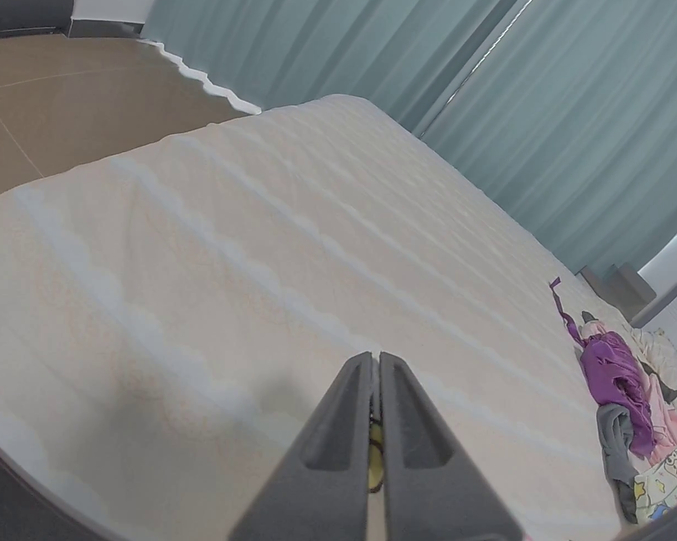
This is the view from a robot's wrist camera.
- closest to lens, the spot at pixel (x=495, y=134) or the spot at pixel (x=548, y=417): The spot at pixel (x=548, y=417)
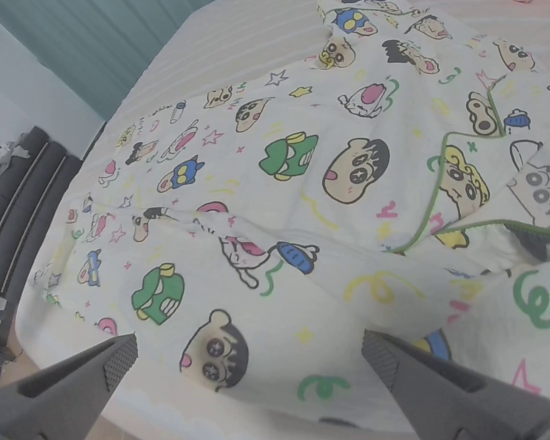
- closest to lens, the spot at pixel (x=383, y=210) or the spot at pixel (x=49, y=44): The spot at pixel (x=383, y=210)
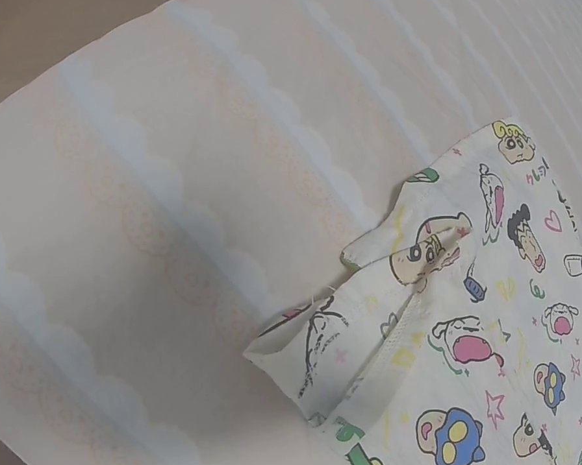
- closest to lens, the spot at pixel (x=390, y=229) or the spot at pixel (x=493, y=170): The spot at pixel (x=390, y=229)
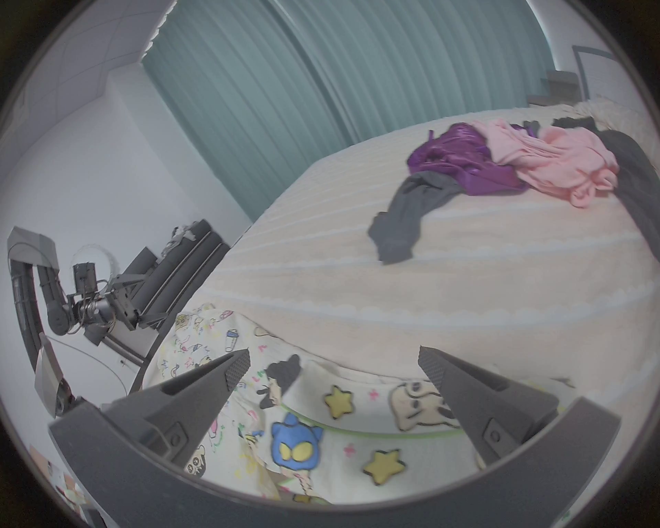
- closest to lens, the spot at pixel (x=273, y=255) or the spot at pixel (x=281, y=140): The spot at pixel (x=273, y=255)
